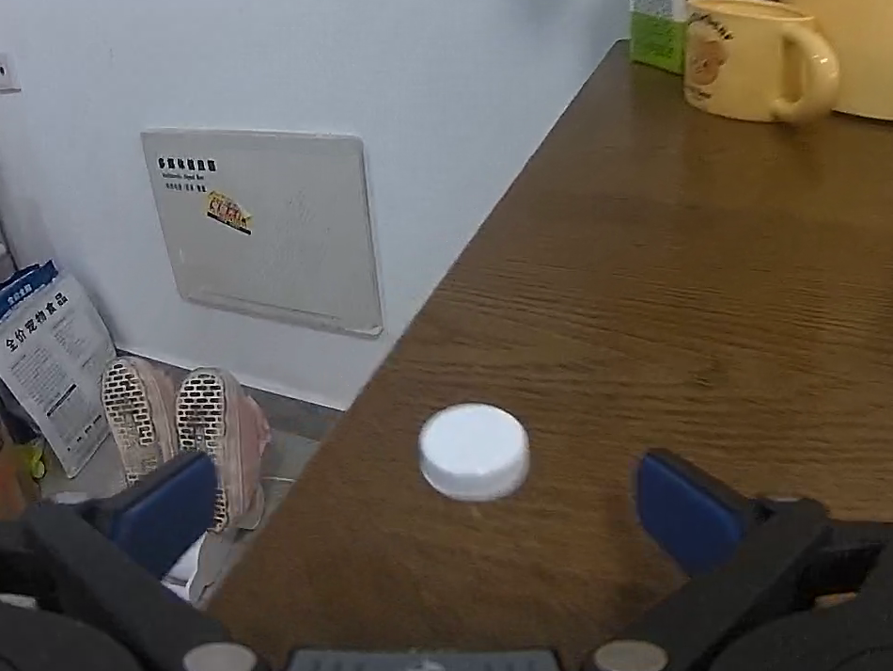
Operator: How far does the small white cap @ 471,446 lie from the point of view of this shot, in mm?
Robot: Its depth is about 191 mm.
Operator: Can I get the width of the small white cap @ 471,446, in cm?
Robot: 3.0 cm wide.
